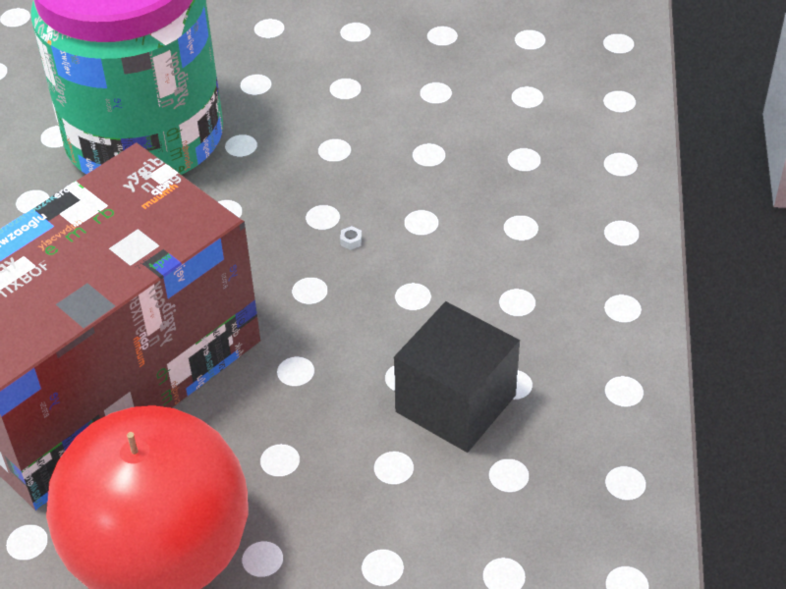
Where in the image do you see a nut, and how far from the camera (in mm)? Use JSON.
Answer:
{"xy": [351, 234], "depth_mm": 690}

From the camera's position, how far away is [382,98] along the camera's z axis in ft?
2.487

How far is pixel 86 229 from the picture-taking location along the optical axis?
1.933ft

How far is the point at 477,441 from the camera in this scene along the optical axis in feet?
2.002

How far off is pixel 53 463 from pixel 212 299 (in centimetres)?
9.2

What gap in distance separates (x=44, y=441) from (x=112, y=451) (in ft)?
0.186

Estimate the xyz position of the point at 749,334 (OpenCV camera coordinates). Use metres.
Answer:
(0.442, 0.049, 1.805)

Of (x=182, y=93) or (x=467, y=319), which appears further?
(x=182, y=93)

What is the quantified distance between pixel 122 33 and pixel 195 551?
247 mm

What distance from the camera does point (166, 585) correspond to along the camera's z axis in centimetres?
52.6

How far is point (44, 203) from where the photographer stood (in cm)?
60.0

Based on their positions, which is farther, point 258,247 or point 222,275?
point 258,247

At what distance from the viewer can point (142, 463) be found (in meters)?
0.522

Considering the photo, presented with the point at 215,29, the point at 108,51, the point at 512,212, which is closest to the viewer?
the point at 108,51

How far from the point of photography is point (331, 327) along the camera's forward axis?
654mm

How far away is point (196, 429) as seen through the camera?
21.32 inches

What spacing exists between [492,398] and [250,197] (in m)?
0.180

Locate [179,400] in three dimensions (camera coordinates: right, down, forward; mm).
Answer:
(-92, 45, 625)
